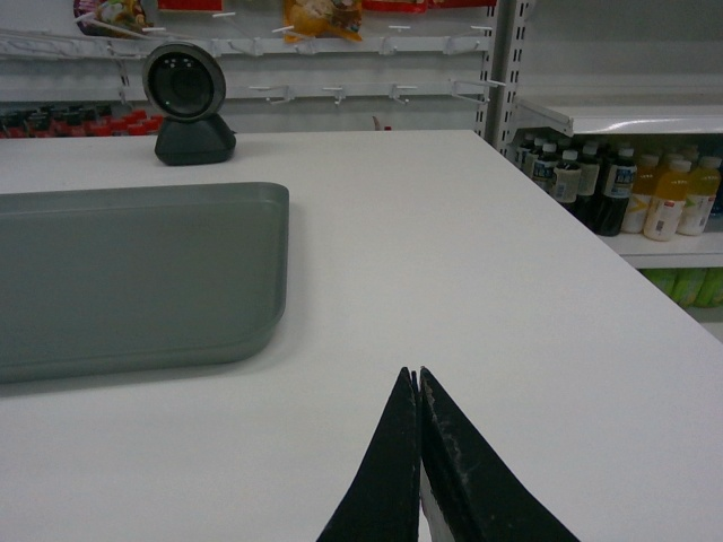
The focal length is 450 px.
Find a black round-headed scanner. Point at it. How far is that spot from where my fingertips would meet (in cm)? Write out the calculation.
Where the fingertips would meet: at (410, 381), depth ≈ 10.1 cm
Black round-headed scanner: at (184, 84), depth ≈ 54.6 cm
Forward = object depth − fingertip depth = 54.6 − 10.1 = 44.5 cm
Right of the fingertips ≈ -23.4 cm
Down from the fingertips ≈ -25.9 cm
Distance = √(forward² + right² + down²) = √(44.5² + (-23.4)² + (-25.9)²) = 56.6 cm
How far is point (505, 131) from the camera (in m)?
1.30
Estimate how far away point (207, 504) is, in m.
0.17
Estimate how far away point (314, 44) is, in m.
1.12
